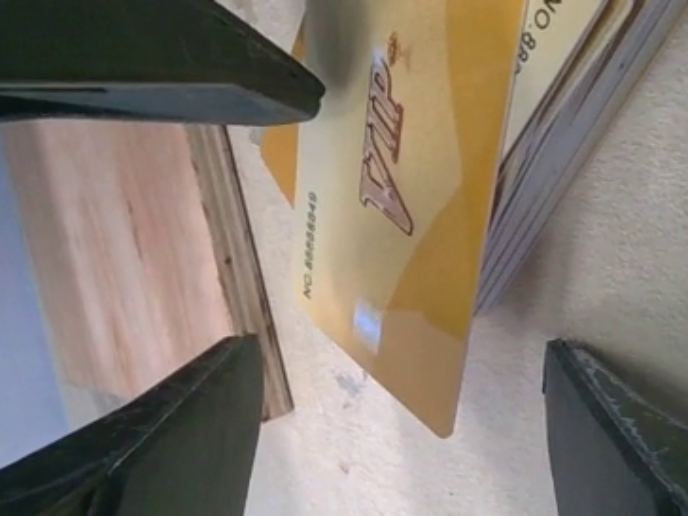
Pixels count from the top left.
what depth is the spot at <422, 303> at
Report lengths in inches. 5 in
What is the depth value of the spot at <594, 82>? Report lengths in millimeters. 115 mm
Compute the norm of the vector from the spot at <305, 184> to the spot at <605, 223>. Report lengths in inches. 2 in
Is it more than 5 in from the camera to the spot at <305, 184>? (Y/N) Y
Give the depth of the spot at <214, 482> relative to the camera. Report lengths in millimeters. 119 mm
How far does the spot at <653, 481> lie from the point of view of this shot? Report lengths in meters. 0.08 m
